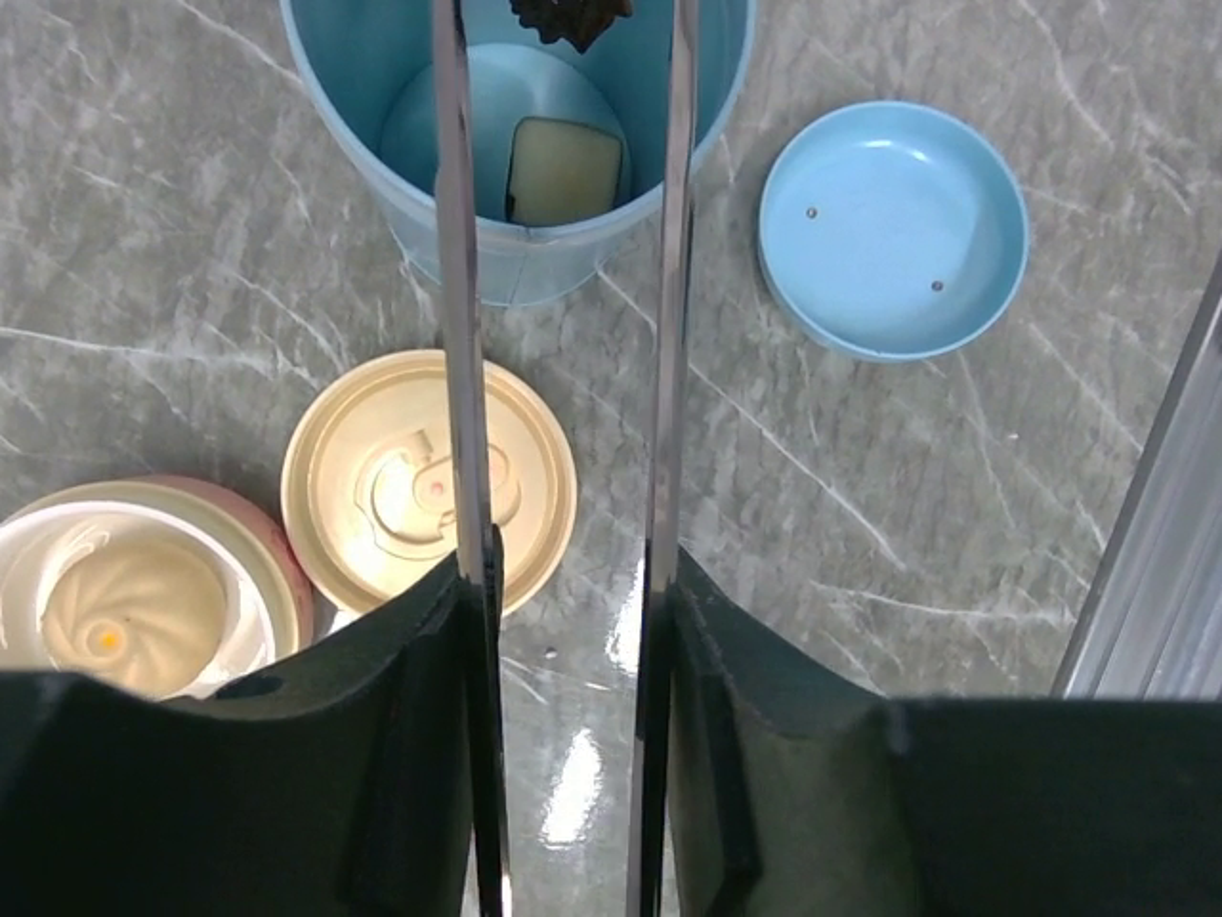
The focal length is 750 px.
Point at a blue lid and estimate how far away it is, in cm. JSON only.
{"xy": [892, 211], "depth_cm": 32.9}
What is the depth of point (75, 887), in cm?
3.7
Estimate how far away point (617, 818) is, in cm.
35.1
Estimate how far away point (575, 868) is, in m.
0.349
